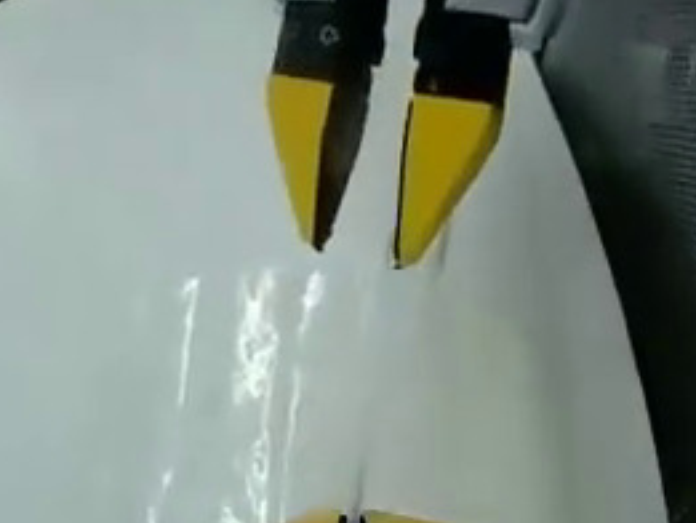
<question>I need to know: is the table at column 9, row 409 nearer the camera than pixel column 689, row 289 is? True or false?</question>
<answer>False</answer>
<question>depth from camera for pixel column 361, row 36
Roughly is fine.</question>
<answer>154 millimetres or so.</answer>
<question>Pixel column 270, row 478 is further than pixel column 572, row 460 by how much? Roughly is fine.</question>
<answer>30 millimetres behind.</answer>
